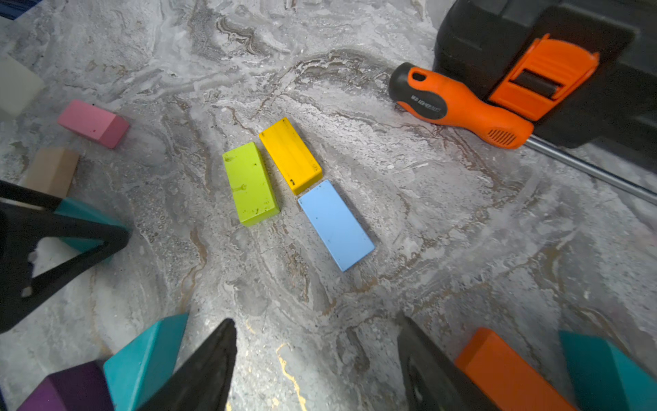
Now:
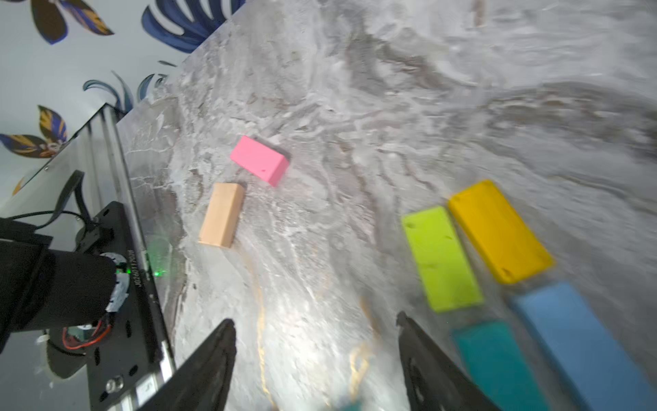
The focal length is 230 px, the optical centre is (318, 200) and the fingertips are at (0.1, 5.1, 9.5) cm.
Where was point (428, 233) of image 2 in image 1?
[241, 163]
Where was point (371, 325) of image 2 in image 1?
[199, 251]
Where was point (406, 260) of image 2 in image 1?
[229, 191]
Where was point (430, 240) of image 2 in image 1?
[242, 169]
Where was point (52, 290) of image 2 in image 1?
out of view
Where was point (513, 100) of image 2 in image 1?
[312, 62]
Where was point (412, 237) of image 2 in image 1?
[228, 168]
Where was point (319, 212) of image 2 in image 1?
[157, 166]
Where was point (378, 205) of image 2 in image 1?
[210, 151]
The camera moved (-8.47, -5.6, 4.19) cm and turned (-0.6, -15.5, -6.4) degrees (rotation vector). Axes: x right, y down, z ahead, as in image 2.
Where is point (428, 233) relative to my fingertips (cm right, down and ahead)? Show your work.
In image 1: (241, 163)
Lens distortion: small
Without the rotation = (241, 163) rotated by (0.6, 15.5, 6.4) degrees = (310, 158)
Disparity in x = 310 - 428 = -118 px
Pixels from centre = 310 - 318 = -8 px
Depth = (focal length * move right - pixels from centre * move ahead) / disparity = (230 * (-8.47) - (-8) * 4.19) / (-118) = (-1948.1 - (-33.52)) / (-118) = -1914.58 / (-118) = 16.2 cm
Right of the camera ~ 7.9 cm
Down from the camera ~ 2.2 cm
From the fingertips = (right, down, depth) - fingertips = (7.9, 2.2, 16.2) - (0.1, 5.1, 9.5) = (7.8, -2.9, 6.7) cm
Would closing now pinch that exact spot? no
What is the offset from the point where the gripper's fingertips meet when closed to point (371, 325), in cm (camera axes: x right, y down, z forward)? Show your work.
In image 1: (199, 251)
Lens distortion: small
Without the rotation = (199, 251) rotated by (0.6, 15.5, 6.4) degrees = (266, 235)
Disparity in x = 266 - 371 = -105 px
Pixels from centre = 266 - 318 = -52 px
Depth = (focal length * move right - pixels from centre * move ahead) / disparity = (230 * (-8.47) - (-52) * 4.19) / (-105) = (-1948.1 - (-217.88)) / (-105) = -1730.22 / (-105) = 16.5 cm
Right of the camera ~ 3.8 cm
Down from the camera ~ 8.4 cm
From the fingertips = (right, down, depth) - fingertips = (3.8, 8.4, 16.5) - (0.1, 5.1, 9.5) = (3.7, 3.3, 7.0) cm
Would closing now pinch that exact spot? no
